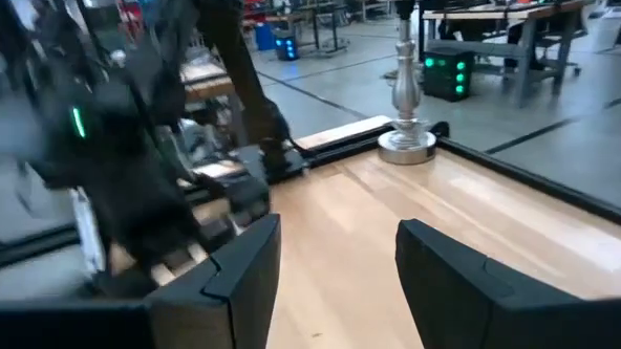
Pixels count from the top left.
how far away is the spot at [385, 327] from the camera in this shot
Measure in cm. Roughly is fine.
40 cm or so.
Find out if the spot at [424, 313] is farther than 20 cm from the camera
no
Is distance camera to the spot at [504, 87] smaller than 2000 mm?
no
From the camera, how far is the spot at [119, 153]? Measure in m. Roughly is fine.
The camera is 0.27 m from the spot at [119, 153].
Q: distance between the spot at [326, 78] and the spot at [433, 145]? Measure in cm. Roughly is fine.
Straight line: 445 cm.
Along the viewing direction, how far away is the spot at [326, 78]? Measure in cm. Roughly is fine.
500 cm.
